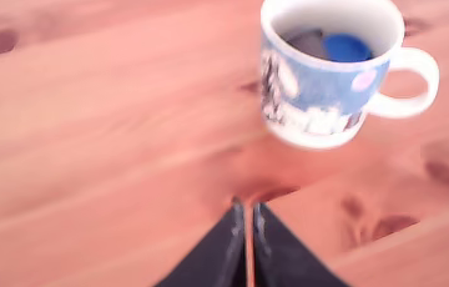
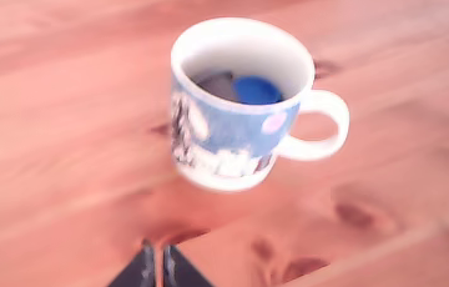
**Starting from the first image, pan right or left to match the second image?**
Right.

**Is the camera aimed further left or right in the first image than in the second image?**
Left.

